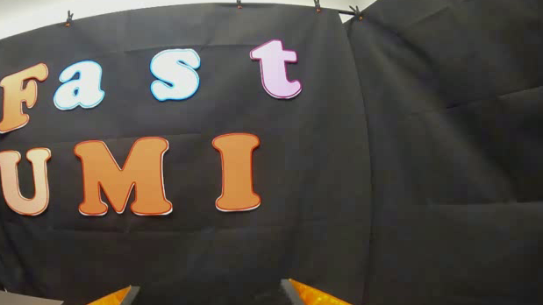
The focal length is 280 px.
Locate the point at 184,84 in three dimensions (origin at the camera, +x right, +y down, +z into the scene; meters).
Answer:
(-0.313, -0.296, 0.993)

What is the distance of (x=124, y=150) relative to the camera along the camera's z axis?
91.4 centimetres

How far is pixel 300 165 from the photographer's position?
3.439ft

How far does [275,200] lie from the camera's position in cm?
101.9

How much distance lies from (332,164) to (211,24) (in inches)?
31.70

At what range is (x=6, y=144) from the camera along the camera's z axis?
78.8 centimetres

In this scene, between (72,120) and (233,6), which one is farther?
(233,6)

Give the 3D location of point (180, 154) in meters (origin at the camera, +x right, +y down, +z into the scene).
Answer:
(-0.319, 0.007, 0.960)

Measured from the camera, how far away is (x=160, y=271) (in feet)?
2.987

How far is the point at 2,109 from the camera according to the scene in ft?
2.600

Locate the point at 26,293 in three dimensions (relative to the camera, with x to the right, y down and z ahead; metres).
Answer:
(-1.118, 0.781, 0.787)

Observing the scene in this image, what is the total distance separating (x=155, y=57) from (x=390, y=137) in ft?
3.255

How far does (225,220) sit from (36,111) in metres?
0.919

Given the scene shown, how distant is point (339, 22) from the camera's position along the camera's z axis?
1157mm

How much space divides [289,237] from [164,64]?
2.950ft

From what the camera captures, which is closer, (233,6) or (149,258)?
(149,258)

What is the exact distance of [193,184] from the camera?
0.961 metres

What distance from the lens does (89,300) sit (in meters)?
0.844

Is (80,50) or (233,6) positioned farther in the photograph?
(233,6)

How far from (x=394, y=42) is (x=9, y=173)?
174.8 cm

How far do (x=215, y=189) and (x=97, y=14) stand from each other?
1.094 metres
